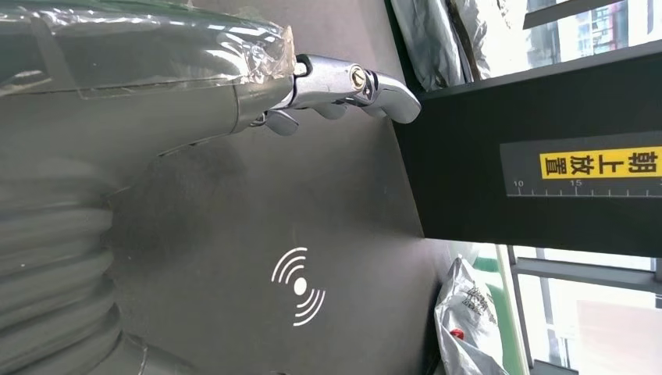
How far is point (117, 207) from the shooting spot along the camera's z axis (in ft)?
0.41

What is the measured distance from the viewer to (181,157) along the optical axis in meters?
0.14
